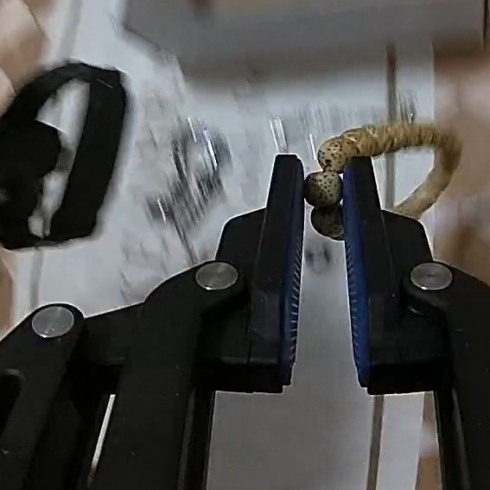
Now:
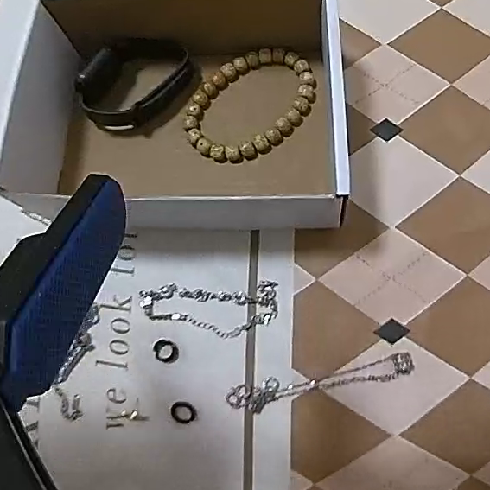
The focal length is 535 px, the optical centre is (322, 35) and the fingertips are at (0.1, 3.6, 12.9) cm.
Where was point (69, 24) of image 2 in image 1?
out of view
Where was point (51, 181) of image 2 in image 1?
[179, 21]
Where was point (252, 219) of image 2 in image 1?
[389, 31]
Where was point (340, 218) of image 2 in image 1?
[483, 28]
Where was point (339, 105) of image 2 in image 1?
out of view
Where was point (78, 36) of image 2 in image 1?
out of view
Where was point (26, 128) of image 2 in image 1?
out of view
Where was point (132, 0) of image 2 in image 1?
out of view
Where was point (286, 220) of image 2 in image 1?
[424, 29]
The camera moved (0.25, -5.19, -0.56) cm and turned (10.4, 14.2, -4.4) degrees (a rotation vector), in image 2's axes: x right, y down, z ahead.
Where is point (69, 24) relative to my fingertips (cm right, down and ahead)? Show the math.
Match in image 1: out of view, so can't triangulate
Estimated depth ~ 30.6 cm
Right of the camera ~ -15.7 cm
Down from the camera ~ -0.7 cm
From the fingertips = (right, down, depth) - fingertips = (-15.7, -0.7, 30.6) - (0.1, 3.6, 12.9) = (-15.8, -4.3, 17.7) cm
Would closing now pinch that exact spot? no
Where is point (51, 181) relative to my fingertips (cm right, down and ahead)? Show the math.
Match in image 1: (179, 21)
Lens distortion: too large to triangulate
Estimated depth ~ 28.4 cm
Right of the camera ~ -16.4 cm
Down from the camera ~ 8.9 cm
From the fingertips = (right, down, depth) - fingertips = (-16.4, 8.9, 28.4) - (0.1, 3.6, 12.9) = (-16.5, 5.3, 15.5) cm
Would closing now pinch that exact spot? no
